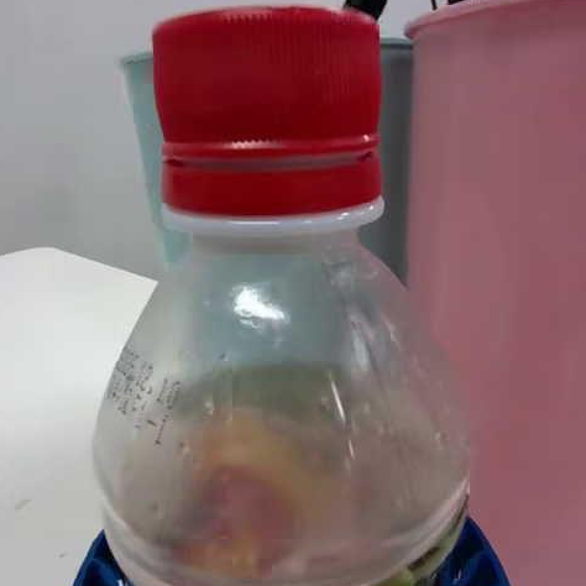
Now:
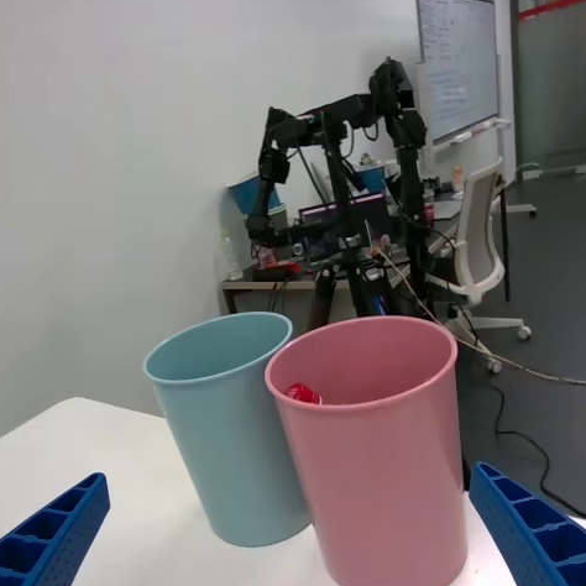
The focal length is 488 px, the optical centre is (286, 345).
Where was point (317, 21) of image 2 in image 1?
out of view
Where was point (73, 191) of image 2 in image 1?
[102, 26]
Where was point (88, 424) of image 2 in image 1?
[53, 274]
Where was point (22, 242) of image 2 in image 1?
[28, 70]
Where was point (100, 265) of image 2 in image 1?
[120, 128]
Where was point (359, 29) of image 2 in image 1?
out of view
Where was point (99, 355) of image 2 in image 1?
[100, 236]
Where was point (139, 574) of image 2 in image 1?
[52, 467]
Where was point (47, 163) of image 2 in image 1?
out of view
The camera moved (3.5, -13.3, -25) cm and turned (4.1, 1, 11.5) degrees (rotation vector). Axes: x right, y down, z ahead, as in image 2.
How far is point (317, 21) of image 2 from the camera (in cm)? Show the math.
In image 1: out of view, so can't triangulate
Estimated depth ≈ 251.3 cm
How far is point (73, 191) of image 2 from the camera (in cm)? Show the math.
In image 1: (102, 26)
Lens distortion: too large to triangulate
Estimated depth ≈ 152.5 cm
